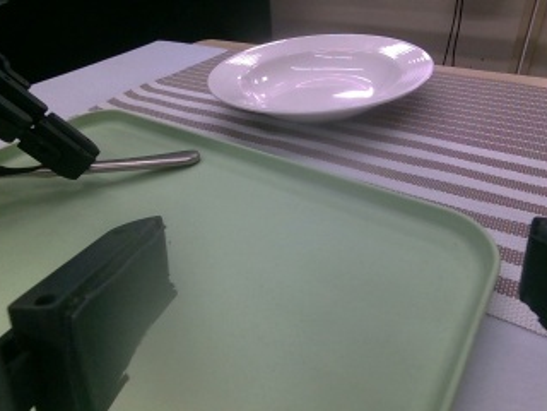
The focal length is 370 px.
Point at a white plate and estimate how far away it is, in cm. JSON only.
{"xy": [320, 72], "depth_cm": 40.6}
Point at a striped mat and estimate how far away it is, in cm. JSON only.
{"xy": [494, 129], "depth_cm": 30.0}
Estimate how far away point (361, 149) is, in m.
0.288
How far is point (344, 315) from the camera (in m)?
0.170
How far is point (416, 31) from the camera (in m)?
1.326
